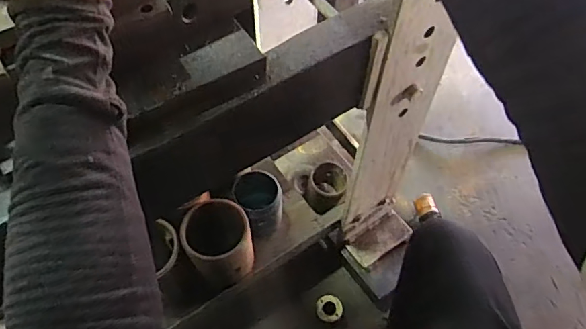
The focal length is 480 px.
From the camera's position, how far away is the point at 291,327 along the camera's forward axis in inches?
37.90

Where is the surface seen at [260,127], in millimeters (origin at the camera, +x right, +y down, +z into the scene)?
(-57, -64, 838)

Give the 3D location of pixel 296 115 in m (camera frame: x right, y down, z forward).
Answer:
(0.005, -0.083, 0.816)

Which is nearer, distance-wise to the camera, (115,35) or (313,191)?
(115,35)

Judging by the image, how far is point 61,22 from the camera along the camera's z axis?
0.961 ft

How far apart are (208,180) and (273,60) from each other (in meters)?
0.41

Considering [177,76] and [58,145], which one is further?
[177,76]

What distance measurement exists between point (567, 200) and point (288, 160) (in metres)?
0.93

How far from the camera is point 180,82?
1.444 ft

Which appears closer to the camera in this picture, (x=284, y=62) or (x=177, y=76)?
(x=177, y=76)

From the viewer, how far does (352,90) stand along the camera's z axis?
24.39 inches

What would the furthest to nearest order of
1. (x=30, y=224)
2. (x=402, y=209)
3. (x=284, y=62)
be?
(x=402, y=209), (x=284, y=62), (x=30, y=224)

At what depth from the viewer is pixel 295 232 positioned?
930mm

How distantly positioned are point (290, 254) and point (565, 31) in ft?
2.54

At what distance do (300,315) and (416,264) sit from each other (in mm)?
366

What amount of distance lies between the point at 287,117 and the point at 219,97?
347 mm

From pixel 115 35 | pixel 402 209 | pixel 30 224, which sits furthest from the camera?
pixel 402 209

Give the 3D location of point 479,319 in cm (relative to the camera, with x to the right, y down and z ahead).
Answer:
(24.3, 20.2, 62.3)

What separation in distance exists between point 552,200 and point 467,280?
473 mm

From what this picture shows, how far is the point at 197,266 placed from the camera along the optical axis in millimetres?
792

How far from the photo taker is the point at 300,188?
1.07 metres

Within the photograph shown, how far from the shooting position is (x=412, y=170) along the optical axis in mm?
1099

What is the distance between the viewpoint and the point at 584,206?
0.20 m
